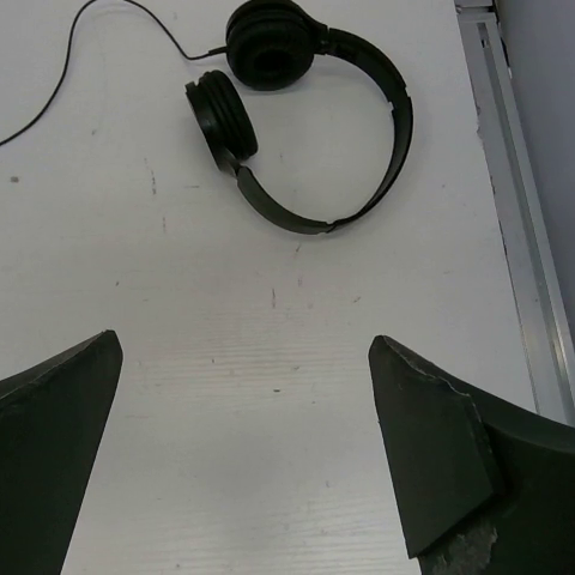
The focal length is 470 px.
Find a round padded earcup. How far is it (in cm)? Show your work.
Position in the image: (270, 35)
Opposite edges: (227, 45), (315, 45)
Apparent size = 315 - 227 = 88 px
Real size ≈ 6.9 cm
Depth = focal length × real size / apparent size = 470 × 6.9 / 88 = 36.9 cm
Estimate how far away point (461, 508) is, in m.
0.085
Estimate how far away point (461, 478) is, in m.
0.085
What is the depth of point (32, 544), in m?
0.094
